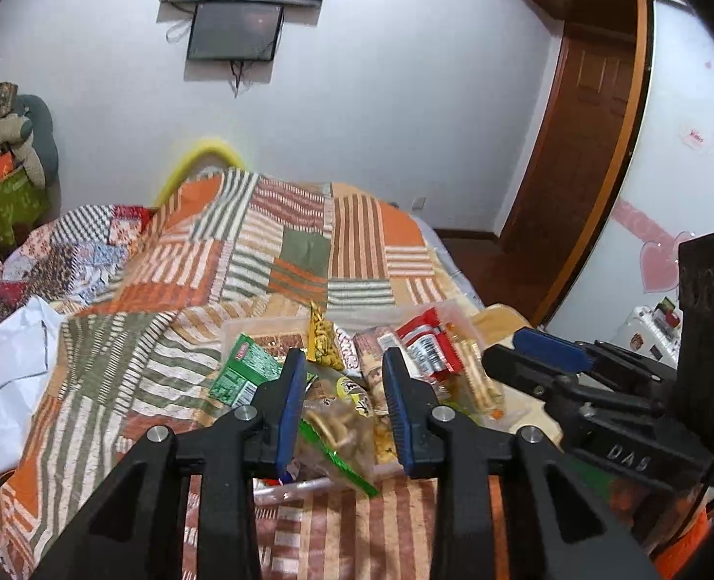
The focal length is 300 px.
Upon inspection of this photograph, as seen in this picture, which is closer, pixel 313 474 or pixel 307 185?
pixel 313 474

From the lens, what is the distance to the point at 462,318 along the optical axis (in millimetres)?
318

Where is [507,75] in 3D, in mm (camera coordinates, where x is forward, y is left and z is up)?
(1417, -1023, 1407)

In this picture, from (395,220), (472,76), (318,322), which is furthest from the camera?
(472,76)

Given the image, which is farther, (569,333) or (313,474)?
(569,333)

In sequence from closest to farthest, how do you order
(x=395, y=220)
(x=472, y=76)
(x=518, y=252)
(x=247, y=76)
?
(x=395, y=220), (x=247, y=76), (x=472, y=76), (x=518, y=252)

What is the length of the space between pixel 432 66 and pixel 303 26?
73.7 cm

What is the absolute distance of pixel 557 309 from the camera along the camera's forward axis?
1.234m

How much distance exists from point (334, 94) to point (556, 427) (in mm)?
1533

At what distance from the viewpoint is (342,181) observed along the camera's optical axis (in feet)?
5.226

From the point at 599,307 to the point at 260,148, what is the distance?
175.3 centimetres

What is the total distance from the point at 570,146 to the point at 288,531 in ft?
7.553

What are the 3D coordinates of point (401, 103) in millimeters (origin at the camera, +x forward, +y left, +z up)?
(1388, -253, 1011)

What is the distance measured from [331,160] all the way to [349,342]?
1424 mm

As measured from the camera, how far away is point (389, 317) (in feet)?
1.018

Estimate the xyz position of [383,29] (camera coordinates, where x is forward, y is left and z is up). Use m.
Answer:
(1.071, -0.150, 1.297)

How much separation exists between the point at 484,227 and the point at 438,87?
4.084 ft

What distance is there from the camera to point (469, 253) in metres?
2.069

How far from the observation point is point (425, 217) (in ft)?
6.533

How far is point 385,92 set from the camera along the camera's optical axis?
131.8cm

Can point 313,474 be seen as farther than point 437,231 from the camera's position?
No

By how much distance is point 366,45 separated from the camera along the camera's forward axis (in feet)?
3.642

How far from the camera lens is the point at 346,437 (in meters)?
0.162
